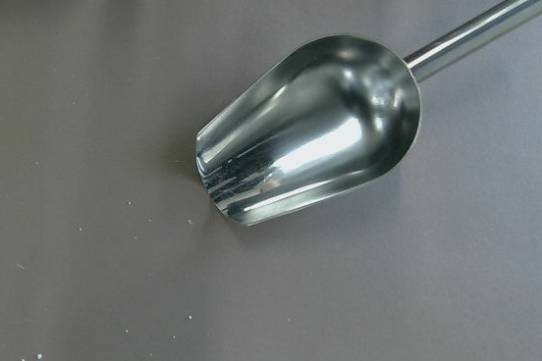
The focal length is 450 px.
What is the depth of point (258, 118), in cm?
29.5
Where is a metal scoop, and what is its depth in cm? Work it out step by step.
Location: (318, 128)
Edges: (353, 37), (405, 153)
Apparent size = sqrt((405 - 353)^2 + (153 - 37)^2) = 127 px
True size: about 8.0 cm
Depth = focal length * true size / apparent size = 450 * 8.0 / 127 = 28.3 cm
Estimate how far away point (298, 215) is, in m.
0.311
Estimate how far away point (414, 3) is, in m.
0.333
